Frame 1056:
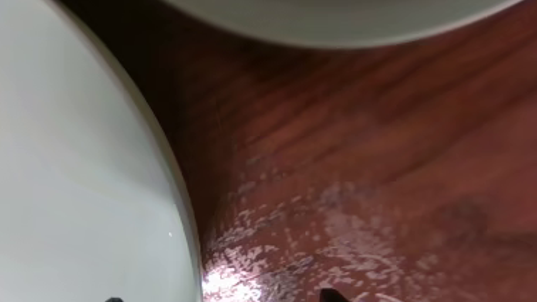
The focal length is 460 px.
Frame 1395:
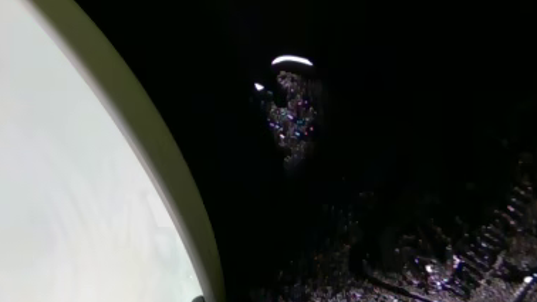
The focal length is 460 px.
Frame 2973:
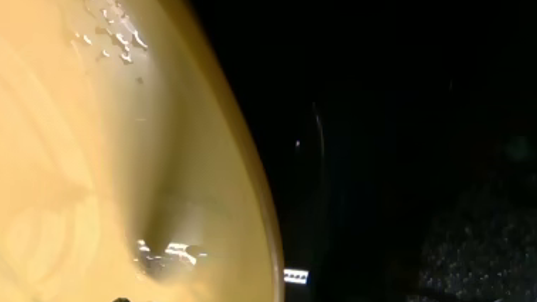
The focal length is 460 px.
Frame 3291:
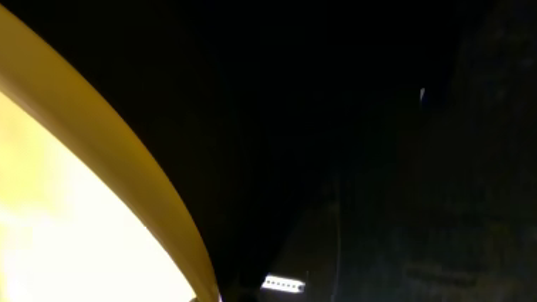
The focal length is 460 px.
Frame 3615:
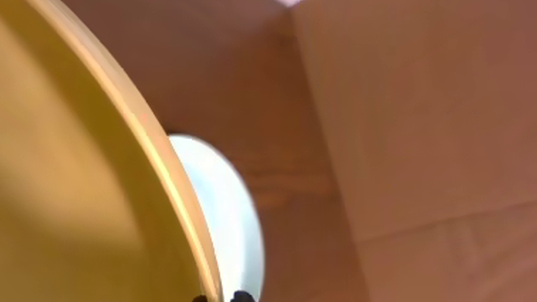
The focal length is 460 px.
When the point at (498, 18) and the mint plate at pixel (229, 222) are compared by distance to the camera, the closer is the mint plate at pixel (229, 222).
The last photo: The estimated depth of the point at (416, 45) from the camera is 677 mm.
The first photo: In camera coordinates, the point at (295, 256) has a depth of 165 mm.
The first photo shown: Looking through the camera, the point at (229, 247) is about 165 mm away.
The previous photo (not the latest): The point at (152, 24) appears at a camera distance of 73 mm.
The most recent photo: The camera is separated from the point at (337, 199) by 725 mm.
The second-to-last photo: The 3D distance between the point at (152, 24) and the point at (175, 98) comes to 14 mm.
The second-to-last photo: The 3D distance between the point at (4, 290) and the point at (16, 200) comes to 34 mm.
